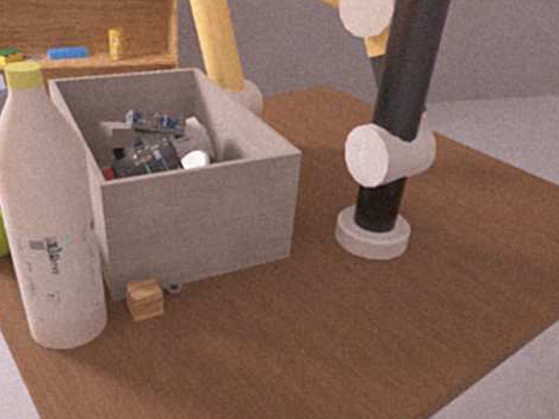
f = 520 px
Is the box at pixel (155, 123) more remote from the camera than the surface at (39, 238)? yes
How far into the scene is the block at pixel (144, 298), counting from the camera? Maybe 24.4 inches.
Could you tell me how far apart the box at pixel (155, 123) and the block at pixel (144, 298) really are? It comes to 11.6 inches.
